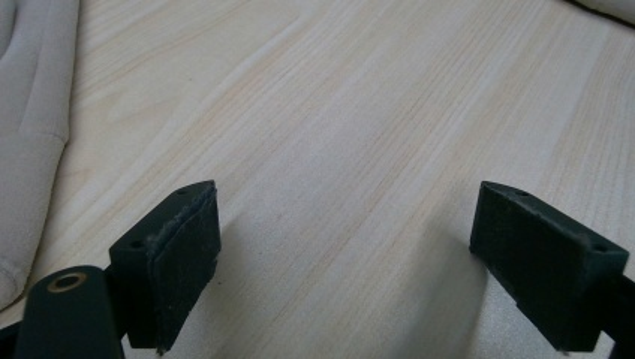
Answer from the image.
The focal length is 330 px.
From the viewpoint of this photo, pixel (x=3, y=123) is 0.115m away.
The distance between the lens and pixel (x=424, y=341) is 0.093m.
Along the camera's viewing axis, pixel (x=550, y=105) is 0.133m out.
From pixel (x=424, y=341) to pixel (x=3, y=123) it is 0.159m.
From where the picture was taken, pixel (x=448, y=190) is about 0.115m away.
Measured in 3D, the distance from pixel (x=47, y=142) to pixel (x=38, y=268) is 0.045m.
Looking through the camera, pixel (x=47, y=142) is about 0.116m away.
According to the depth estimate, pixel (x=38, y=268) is 0.102m from the camera.
